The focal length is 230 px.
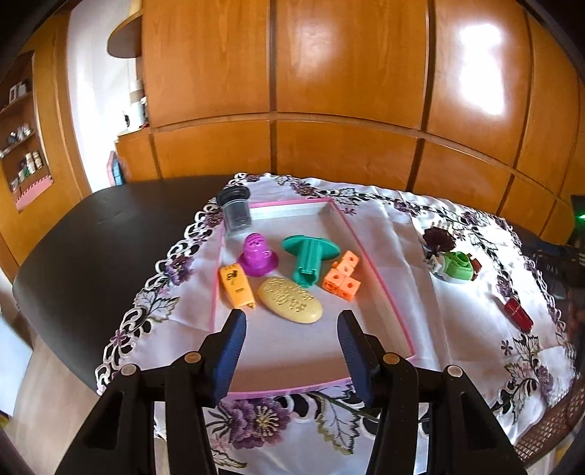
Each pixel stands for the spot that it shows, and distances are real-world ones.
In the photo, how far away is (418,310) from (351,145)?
43.2 centimetres

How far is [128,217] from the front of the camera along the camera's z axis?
43.4 cm

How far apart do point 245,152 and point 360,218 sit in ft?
1.179

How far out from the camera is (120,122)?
0.563 m

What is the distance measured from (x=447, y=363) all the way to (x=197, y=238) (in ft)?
1.333

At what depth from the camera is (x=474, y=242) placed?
0.373 metres

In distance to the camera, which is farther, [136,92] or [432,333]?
[136,92]

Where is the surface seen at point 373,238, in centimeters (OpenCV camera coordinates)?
(14.0, -2.9, 36.0)

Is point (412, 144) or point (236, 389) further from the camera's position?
point (412, 144)

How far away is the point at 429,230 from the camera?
0.325 meters

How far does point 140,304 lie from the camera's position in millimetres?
254

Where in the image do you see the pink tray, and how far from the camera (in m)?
(380, 292), 0.245 m

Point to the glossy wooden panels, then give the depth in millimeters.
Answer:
[365,73], 372 millimeters

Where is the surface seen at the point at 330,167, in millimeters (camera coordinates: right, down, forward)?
(105, -231, 556)

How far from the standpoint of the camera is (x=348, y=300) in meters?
0.258

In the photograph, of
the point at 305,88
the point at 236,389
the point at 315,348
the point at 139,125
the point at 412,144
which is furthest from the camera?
the point at 139,125

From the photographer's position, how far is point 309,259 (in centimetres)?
26.6

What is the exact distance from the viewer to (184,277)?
0.961 feet

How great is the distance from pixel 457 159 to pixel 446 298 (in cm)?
45.4
